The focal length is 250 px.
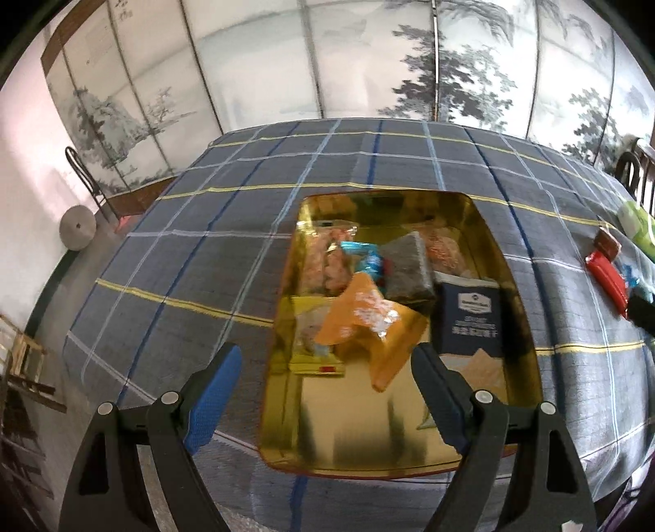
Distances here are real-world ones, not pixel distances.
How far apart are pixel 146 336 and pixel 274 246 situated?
18.5 cm

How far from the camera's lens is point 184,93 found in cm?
84.1

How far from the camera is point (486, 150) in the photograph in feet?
1.277

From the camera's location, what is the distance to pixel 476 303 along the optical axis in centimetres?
17.3

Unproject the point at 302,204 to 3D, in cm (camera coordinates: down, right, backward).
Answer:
(-7.3, -2.3, -24.2)

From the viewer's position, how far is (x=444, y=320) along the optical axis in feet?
0.562

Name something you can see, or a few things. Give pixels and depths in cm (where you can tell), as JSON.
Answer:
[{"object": "tin", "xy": [369, 442], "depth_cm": 15.0}, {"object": "wooden chair", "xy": [639, 180]}, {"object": "red bar", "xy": [606, 274]}, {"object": "orange packet", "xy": [369, 323], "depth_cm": 16.1}, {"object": "grey plaid cloth", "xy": [197, 254], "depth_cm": 29.7}, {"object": "dark cracker pack", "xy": [471, 323], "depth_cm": 16.7}]

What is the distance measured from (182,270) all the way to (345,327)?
0.231m

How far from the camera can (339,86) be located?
0.837 metres

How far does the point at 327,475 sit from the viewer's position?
104mm

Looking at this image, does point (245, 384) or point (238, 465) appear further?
point (245, 384)

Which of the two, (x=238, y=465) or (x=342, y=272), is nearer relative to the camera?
(x=238, y=465)

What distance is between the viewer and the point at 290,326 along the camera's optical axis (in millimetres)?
192

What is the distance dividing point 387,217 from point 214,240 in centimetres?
22.0

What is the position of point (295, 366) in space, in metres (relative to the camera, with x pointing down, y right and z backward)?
(0.069, -0.024, -0.188)

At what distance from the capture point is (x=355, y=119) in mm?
534

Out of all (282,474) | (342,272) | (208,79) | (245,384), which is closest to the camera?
(282,474)

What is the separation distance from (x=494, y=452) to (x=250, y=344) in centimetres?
20.2
